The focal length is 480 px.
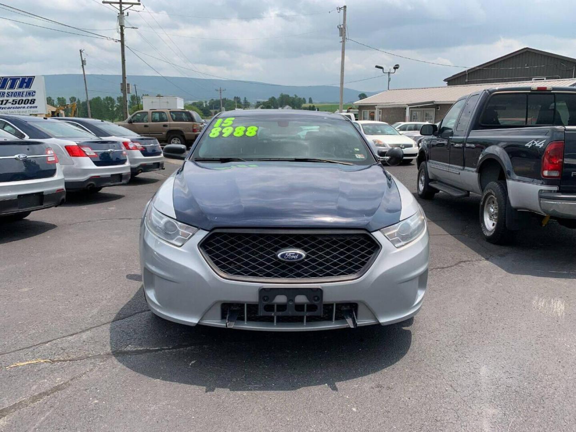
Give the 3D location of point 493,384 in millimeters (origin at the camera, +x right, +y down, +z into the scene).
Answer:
(1241, 1014, 2902)

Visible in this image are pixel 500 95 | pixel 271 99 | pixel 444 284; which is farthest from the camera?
pixel 271 99

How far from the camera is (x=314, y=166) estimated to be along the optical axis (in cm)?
398

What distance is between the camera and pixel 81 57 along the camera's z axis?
70625 millimetres

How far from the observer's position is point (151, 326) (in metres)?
3.63

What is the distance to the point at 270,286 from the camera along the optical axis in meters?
2.80

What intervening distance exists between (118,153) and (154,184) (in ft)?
7.77

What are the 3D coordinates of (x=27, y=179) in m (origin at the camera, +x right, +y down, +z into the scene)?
(-3.45, -0.48, 6.37)

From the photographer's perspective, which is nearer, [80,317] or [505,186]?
[80,317]

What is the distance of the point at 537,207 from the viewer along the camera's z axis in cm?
512

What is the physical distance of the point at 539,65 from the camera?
1665 inches

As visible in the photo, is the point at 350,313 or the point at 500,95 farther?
the point at 500,95

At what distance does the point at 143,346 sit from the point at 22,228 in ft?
15.7

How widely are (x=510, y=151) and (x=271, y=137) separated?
2976 mm

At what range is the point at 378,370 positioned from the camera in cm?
304

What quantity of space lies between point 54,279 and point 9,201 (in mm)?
2023

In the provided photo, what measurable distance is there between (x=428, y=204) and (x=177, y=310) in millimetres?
7045

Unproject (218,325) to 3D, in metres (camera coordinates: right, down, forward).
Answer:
(-0.42, 0.66, 2.92)

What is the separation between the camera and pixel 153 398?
2699mm

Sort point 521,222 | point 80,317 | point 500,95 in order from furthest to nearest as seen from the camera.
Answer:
1. point 500,95
2. point 521,222
3. point 80,317

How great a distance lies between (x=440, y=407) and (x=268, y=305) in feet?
3.63

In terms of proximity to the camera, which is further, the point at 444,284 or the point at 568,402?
the point at 444,284

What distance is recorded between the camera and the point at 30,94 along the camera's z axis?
2566 centimetres
